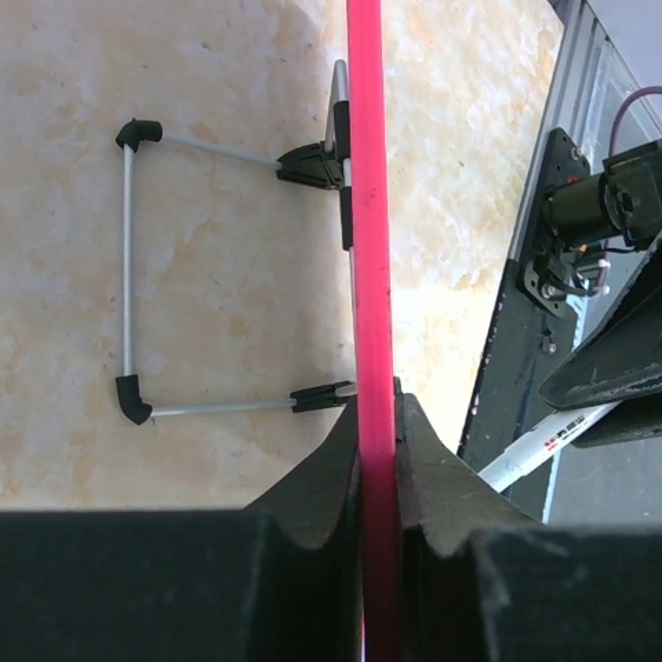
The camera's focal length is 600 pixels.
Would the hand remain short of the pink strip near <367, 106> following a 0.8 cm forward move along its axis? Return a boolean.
true

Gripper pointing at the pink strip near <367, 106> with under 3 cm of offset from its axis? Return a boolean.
false

